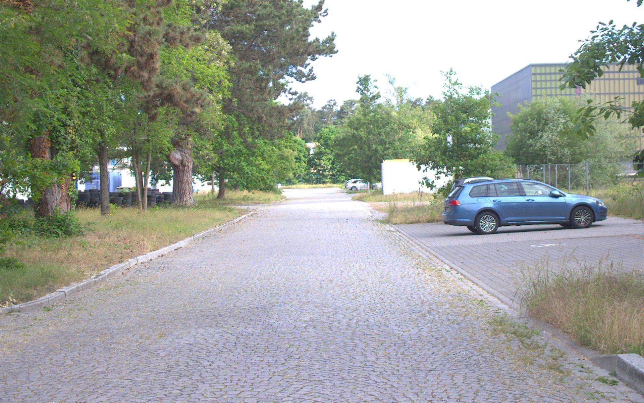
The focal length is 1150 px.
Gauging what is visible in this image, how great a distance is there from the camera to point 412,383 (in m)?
8.52

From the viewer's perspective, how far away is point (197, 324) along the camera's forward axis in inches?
480

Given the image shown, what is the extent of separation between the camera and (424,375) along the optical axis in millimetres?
8907

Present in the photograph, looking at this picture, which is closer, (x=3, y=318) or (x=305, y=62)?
(x=3, y=318)

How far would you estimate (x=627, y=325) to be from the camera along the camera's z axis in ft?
32.4

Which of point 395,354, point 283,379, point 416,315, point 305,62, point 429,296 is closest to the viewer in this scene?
point 283,379

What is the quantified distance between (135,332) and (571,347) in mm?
4337

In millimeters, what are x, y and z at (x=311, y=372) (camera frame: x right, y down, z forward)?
(-67, 1381, 9106)

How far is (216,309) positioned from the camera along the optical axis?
541 inches

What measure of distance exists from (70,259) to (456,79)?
2444cm

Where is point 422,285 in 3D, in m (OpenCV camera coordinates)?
(1.48, 1.26, 16.63)

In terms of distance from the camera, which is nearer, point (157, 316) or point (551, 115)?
point (157, 316)

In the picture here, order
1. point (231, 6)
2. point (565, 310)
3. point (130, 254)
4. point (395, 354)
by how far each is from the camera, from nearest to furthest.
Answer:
point (395, 354)
point (565, 310)
point (130, 254)
point (231, 6)

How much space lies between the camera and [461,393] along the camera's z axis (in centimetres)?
810

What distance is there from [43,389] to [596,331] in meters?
4.89

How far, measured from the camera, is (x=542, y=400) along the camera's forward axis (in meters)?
7.79

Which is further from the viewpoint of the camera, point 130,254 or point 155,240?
point 155,240

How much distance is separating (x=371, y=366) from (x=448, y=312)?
171 inches

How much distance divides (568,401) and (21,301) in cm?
902

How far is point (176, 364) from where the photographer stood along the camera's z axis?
9486mm

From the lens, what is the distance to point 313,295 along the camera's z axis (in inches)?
592

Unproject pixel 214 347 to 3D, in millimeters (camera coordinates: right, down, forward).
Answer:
(-951, 1343, 10345)

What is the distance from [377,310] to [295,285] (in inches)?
129
